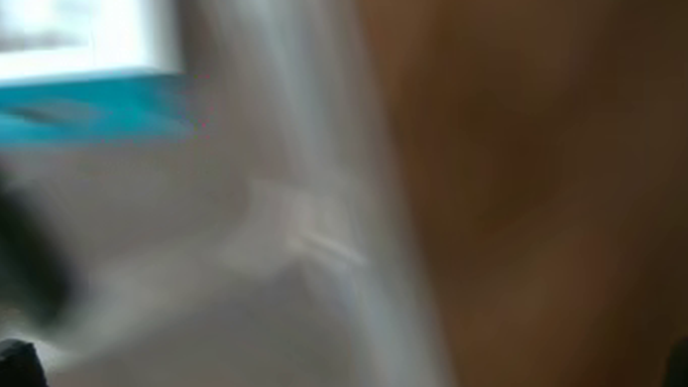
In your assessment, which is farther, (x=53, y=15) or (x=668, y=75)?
(x=668, y=75)

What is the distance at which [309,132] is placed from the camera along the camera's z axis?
243mm

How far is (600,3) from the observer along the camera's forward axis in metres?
0.247

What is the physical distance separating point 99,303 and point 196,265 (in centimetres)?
3.9

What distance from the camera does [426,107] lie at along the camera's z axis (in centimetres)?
24.9

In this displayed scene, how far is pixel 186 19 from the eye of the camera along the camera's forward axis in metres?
0.221

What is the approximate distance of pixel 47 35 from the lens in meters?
0.189

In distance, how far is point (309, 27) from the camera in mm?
229

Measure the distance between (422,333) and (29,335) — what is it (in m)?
0.157

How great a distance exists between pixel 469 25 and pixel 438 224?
0.080 meters

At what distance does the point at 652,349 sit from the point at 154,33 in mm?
264

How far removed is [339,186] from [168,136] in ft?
0.219

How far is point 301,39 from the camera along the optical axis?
0.230 metres

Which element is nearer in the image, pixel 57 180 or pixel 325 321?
pixel 57 180

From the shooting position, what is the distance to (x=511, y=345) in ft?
0.970

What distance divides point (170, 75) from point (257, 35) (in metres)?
0.033

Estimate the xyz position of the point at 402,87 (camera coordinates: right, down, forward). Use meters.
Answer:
(0.022, -0.040, 0.244)

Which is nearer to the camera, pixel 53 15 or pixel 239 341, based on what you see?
pixel 53 15

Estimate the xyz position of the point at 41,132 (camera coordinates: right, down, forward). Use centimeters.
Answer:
(-10.1, -2.1, 21.7)

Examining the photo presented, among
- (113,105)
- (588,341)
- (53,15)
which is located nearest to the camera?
(53,15)

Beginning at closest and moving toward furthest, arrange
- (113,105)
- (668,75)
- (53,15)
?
(53,15) → (113,105) → (668,75)

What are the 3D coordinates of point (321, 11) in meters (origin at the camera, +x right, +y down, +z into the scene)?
(-0.008, -0.065, 0.228)

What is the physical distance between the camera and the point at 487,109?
253mm
